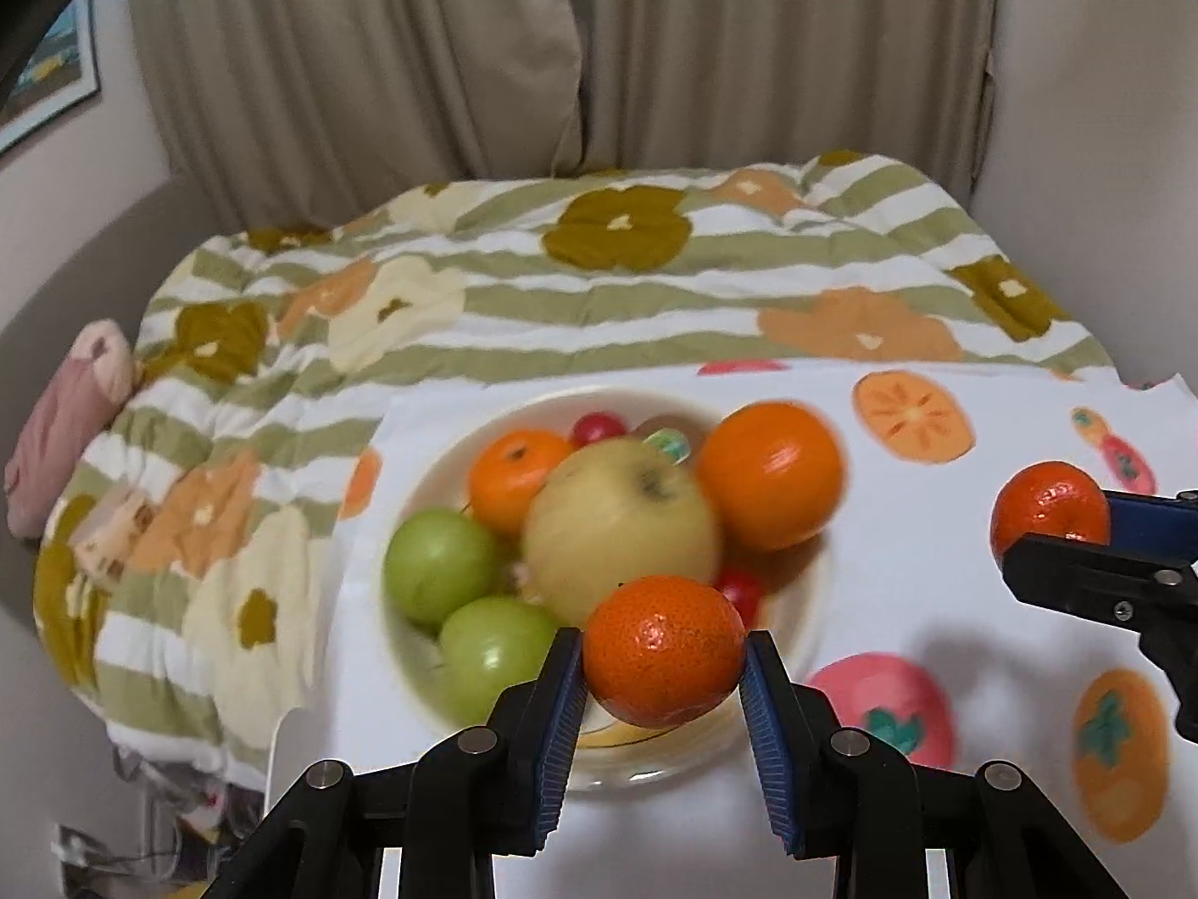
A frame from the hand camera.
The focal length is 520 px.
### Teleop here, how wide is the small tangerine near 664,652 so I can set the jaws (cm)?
3.5 cm

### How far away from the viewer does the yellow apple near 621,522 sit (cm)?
16.0 cm

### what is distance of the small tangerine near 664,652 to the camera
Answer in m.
0.102 m

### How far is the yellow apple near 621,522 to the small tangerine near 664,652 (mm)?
65 mm

